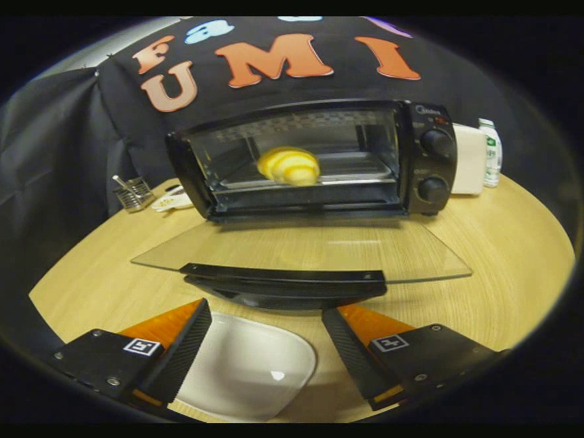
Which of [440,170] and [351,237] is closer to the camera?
[440,170]

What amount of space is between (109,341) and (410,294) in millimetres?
238

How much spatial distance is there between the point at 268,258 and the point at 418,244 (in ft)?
0.623

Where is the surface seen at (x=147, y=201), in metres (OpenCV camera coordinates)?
(-0.423, -0.064, 0.538)

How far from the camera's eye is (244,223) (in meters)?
0.344

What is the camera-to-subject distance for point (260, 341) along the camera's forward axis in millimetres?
160

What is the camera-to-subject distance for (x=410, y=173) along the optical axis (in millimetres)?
221

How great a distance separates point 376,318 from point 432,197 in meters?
0.190

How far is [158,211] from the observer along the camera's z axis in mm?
470

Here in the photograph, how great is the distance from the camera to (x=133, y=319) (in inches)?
7.72

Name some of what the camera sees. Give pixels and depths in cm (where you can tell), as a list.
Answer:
- white plate [246, 370]: 13.6 cm
- white container [468, 159]
- toaster oven [313, 157]

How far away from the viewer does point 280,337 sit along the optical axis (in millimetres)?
160

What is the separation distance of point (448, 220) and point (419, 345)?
26.2cm

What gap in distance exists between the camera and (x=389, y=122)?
0.198m

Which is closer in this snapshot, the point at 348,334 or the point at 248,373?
the point at 348,334

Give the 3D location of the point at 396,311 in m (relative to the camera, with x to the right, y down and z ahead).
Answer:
(0.100, 0.096, 0.169)

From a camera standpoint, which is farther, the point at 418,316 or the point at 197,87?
the point at 197,87

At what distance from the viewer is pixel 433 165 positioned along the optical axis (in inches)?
7.95
